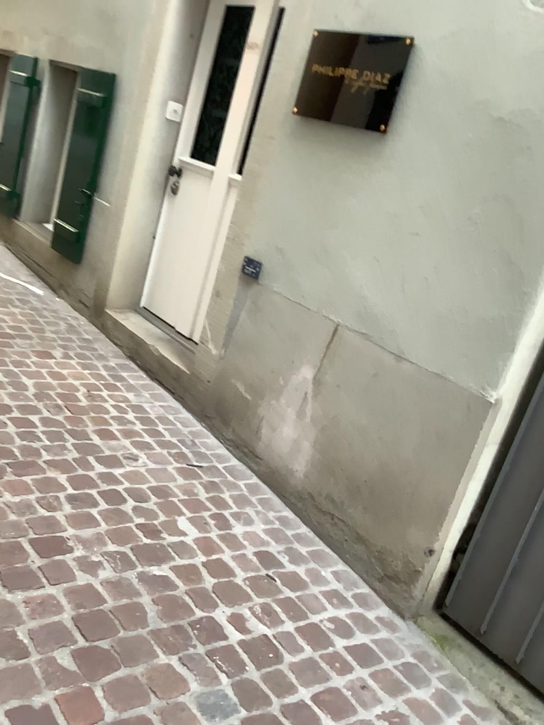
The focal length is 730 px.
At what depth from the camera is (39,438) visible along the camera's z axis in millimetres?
2642

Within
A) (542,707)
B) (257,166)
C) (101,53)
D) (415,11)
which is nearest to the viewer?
(542,707)

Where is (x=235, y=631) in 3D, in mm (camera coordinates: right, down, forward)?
(-98, 738, 1982)

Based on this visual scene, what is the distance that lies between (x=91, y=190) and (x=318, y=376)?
2.11 metres

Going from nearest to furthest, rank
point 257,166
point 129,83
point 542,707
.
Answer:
point 542,707, point 257,166, point 129,83

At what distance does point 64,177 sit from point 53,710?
128 inches

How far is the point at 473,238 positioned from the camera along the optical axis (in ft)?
7.24

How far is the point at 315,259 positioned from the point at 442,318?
0.63m

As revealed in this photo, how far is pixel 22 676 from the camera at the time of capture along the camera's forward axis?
1.61 m

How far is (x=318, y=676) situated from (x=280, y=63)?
225cm

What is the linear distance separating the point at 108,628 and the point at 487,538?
116 centimetres

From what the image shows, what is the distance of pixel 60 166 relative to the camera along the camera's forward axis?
4167mm

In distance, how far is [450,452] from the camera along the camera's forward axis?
87.3 inches

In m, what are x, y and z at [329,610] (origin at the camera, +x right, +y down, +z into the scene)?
(0.17, 0.76, 2.20)

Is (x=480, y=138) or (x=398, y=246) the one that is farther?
(x=398, y=246)

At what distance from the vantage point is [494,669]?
2.14m

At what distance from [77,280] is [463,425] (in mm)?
2719

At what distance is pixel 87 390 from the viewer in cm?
320

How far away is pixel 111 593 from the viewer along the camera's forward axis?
1.97 meters

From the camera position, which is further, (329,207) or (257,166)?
(257,166)

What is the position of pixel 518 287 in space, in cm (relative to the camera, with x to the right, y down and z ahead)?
(70, -21, 209)

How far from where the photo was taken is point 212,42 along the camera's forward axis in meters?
3.67

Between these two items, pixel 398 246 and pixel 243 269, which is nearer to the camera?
pixel 398 246
